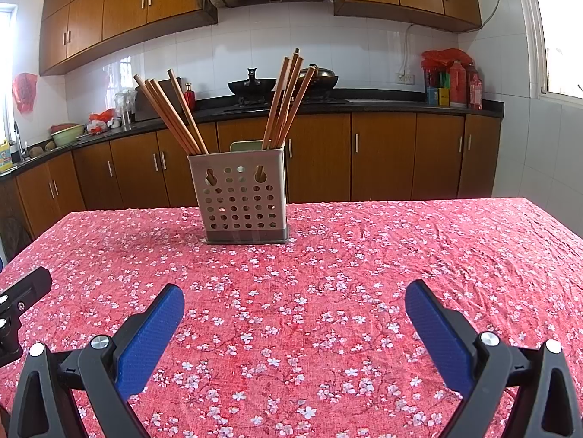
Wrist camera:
breadth of the utensil holder at (239, 187) (cm): 12.9
distance camera to the utensil holder at (239, 187) (cm): 36.1
